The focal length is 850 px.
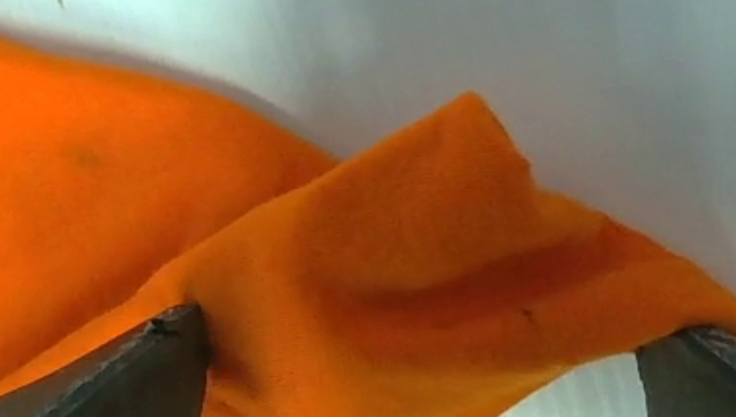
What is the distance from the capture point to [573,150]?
0.476ft

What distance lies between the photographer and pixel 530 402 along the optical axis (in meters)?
0.17

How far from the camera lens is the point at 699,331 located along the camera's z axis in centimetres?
12.3

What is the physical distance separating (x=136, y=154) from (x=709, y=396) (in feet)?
0.41

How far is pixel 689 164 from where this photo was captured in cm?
13.7

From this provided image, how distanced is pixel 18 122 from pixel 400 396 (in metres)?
0.11

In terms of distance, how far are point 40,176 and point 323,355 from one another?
0.09 meters

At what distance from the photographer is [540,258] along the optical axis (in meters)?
0.14

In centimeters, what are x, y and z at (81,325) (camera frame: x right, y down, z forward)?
(-6.5, 2.7, 19.9)

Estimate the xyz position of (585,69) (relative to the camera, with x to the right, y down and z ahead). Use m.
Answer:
(0.036, -0.023, 0.139)

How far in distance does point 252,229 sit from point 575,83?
0.06 m

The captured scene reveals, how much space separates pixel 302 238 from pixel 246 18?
0.154ft

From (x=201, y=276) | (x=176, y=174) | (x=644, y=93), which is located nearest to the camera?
(x=644, y=93)

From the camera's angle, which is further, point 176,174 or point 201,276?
point 176,174

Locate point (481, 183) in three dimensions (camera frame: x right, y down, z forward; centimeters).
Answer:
(1.9, -0.4, 14.3)

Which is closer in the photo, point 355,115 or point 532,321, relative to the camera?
point 532,321

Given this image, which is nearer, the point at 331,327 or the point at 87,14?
the point at 331,327

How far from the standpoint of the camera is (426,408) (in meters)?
0.15

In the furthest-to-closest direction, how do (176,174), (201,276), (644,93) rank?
(176,174) > (201,276) > (644,93)

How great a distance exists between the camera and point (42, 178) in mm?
196

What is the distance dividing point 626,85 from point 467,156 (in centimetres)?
2.9

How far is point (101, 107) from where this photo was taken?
18.4cm

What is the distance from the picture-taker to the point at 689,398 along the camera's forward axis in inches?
4.68
